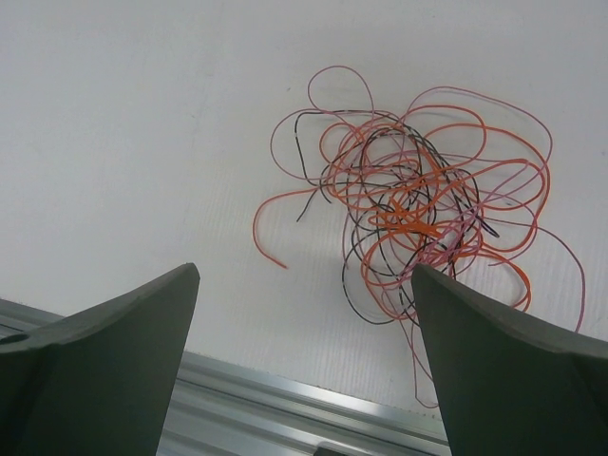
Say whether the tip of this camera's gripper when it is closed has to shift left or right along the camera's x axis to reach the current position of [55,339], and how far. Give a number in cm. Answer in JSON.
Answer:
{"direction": "left", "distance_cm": 4.9}

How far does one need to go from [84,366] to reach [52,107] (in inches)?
17.23

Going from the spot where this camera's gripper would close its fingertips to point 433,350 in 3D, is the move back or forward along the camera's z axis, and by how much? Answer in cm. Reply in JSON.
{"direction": "back", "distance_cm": 2.4}

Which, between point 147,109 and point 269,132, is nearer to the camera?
point 269,132

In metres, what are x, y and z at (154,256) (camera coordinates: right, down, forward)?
(-0.149, 0.024, 0.366)

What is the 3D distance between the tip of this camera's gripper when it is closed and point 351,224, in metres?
0.18

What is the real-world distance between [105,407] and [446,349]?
0.09 meters

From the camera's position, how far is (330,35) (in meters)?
0.33

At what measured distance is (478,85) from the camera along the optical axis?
11.86 inches

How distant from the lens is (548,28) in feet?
0.95

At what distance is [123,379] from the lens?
0.301 ft

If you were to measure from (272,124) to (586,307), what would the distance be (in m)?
0.30

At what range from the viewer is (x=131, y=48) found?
385 mm

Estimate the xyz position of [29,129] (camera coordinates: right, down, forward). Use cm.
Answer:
(-30.9, -11.6, 41.2)

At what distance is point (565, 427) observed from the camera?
0.06 metres

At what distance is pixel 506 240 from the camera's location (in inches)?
11.44

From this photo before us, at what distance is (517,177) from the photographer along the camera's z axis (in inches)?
11.45

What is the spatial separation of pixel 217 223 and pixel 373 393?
20.6 cm

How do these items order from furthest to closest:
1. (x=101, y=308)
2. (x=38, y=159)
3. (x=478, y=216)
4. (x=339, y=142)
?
(x=38, y=159), (x=339, y=142), (x=478, y=216), (x=101, y=308)

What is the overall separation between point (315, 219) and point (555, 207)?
7.45 inches

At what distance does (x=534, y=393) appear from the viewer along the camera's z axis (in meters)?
0.07

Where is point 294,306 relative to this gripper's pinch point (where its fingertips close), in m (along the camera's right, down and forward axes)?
(-0.009, 0.048, 0.181)

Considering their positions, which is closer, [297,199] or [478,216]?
[478,216]

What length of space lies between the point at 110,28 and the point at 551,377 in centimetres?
48.0

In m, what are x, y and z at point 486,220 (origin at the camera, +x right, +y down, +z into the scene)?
(0.145, -0.010, 0.295)

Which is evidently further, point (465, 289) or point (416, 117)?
point (416, 117)

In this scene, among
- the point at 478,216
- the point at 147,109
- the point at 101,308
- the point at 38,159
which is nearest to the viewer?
the point at 101,308
